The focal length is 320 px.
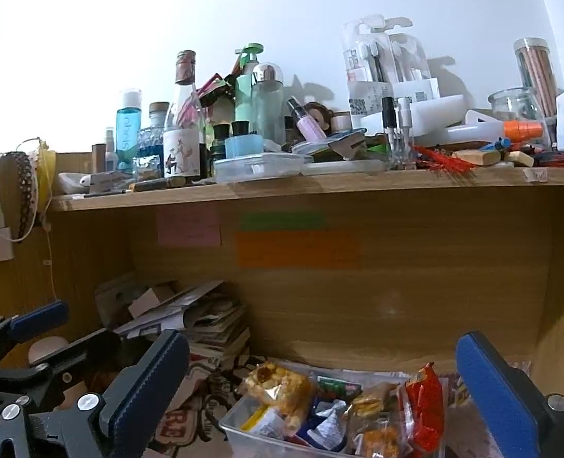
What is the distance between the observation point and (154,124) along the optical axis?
385 millimetres

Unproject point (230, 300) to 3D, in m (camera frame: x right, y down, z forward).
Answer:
(-0.093, 0.124, 0.550)

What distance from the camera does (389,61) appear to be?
1.223 feet

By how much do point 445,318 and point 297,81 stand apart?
45.1cm

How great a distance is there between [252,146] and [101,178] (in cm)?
25.6

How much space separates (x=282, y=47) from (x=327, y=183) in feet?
1.16

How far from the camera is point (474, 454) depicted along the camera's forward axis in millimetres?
271

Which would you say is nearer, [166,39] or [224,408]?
[224,408]

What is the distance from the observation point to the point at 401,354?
0.48 m

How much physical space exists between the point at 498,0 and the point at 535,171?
39.7 cm

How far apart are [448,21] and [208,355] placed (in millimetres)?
661

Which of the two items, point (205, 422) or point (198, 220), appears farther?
point (198, 220)

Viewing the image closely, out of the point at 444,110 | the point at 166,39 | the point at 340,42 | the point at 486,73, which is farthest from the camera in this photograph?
the point at 166,39

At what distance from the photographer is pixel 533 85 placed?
29.0 centimetres

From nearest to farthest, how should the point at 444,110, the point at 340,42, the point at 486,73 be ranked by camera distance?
1. the point at 444,110
2. the point at 486,73
3. the point at 340,42

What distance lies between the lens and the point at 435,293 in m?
0.44

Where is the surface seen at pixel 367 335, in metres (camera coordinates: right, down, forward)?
(0.138, 0.177, 0.493)

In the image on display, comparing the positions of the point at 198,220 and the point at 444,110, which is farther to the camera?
the point at 198,220

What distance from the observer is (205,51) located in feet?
1.73

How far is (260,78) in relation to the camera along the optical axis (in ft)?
1.23

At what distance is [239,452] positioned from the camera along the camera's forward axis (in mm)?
323

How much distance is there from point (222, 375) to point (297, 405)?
183 mm

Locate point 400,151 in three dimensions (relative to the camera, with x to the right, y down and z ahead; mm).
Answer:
(97, -66, 249)
